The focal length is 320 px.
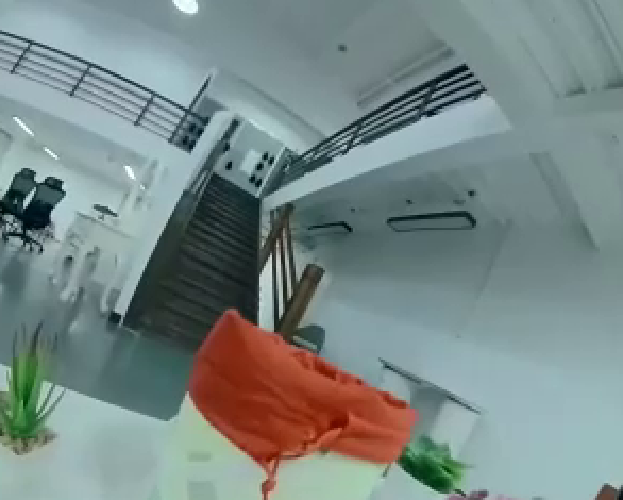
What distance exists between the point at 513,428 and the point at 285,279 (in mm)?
2680

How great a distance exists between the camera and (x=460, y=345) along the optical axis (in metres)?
2.63

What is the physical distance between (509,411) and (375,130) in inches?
126.26

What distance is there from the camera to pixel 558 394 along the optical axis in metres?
1.80

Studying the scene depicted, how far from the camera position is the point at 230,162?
20.352 feet

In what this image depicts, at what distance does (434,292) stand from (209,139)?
2.54 meters

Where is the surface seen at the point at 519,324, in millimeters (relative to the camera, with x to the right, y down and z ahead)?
(1702, 503, 2335)

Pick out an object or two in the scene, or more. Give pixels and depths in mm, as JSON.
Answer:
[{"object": "container", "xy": [292, 411], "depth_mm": 159}]

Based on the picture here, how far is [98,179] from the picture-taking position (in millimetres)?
4556

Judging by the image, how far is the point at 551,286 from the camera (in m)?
2.30

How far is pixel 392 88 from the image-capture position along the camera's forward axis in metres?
4.87

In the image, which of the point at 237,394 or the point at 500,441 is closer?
the point at 237,394

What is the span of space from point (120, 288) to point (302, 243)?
130.50 inches

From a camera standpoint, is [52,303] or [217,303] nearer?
[52,303]

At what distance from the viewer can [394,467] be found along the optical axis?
377mm

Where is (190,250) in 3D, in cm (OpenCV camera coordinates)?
(-137.7, -4.5, 361.8)

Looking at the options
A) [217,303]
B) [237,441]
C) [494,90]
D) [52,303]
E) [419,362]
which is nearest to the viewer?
[237,441]

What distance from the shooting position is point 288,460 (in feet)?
0.49
